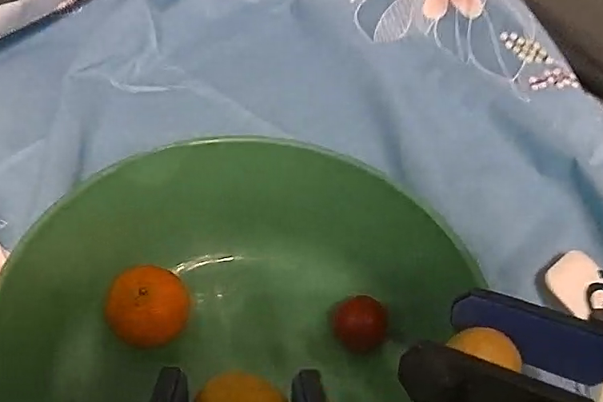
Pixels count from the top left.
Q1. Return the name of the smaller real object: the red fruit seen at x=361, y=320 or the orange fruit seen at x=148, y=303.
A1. The red fruit

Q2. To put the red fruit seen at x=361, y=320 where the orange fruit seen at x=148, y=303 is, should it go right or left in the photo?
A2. Left

